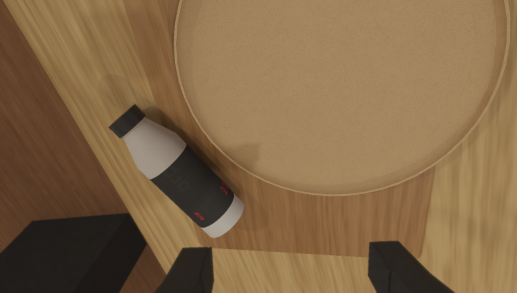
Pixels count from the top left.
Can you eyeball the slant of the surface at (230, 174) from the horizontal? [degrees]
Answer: 0°
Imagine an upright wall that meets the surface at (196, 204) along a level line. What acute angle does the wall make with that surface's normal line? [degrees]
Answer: 18°
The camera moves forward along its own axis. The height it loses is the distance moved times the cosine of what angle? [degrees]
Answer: 35°
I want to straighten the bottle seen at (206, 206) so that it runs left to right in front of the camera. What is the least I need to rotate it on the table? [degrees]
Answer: 51°
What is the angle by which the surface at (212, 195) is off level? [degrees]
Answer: 59°
